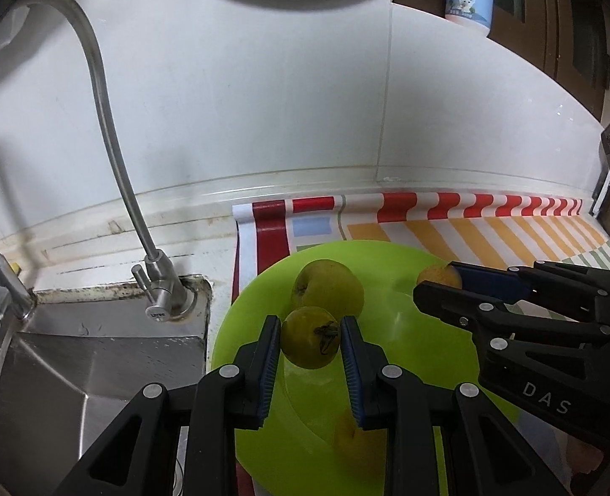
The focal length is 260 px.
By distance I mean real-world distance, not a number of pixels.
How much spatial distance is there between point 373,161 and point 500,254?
19.1cm

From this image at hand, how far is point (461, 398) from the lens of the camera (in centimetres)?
5.8

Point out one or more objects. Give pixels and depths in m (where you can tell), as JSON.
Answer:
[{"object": "large yellow-green fruit", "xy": [328, 287], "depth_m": 0.157}, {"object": "small yellow-green fruit", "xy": [308, 337], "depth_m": 0.105}, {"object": "steel sink", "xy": [81, 350]}, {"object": "slim tap", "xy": [161, 282], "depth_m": 0.189}, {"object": "lime-green plate", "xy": [413, 346], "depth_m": 0.168}]

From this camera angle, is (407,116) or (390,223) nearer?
(407,116)

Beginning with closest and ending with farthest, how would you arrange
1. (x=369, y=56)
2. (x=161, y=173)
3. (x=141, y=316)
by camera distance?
(x=369, y=56), (x=141, y=316), (x=161, y=173)

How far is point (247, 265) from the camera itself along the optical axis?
0.242 m

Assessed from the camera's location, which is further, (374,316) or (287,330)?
(374,316)

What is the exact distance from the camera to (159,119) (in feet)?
0.646

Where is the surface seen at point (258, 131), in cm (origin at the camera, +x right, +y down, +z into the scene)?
(-4.4, -11.1, 22.6)

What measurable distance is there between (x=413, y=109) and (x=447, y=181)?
0.112 meters

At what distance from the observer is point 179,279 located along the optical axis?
216mm

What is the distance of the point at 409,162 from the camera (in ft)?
0.888

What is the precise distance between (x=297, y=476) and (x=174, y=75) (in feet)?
1.001

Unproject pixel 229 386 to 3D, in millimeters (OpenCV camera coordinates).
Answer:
(-24, 43, 70)

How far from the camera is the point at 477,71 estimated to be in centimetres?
19.6

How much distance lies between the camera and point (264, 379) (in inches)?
3.04

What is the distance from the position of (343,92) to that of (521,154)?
0.300 meters

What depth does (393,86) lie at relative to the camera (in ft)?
0.692
